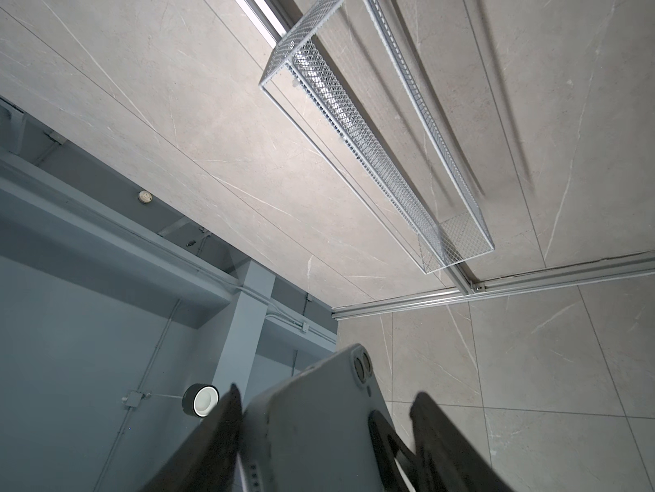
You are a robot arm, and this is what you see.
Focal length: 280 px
From the viewpoint of this photo, the spot at pixel column 584, row 421 is 56.6 cm away.
The range offset of the spot at pixel column 273, row 266 beyond the spot at pixel column 160, row 151 is 33.8 cm.
Looking through the camera, the spot at pixel column 398, row 206 is about 54.5 cm away.
The spot at pixel column 181, row 51 appears at a camera distance of 40.2 cm.
Looking through the camera, the spot at pixel column 204, row 63 is about 41.0 cm away.
